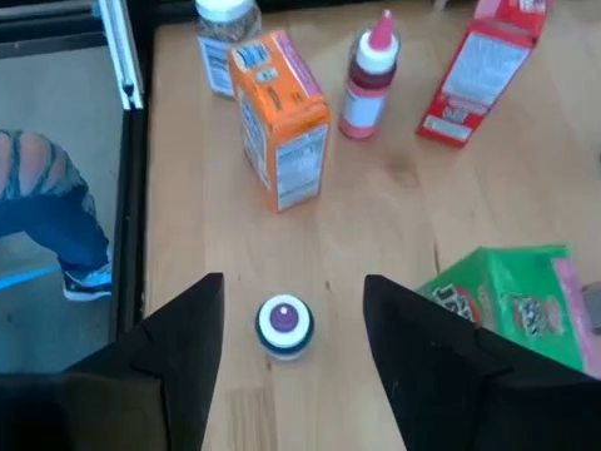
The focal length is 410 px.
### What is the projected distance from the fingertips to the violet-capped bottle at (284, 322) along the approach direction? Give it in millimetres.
About 82 millimetres.

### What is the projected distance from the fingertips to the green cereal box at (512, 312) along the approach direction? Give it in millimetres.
About 63 millimetres.

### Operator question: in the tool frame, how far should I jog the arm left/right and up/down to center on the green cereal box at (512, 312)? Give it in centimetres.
Right 10.5 centimetres, down 4.7 centimetres.

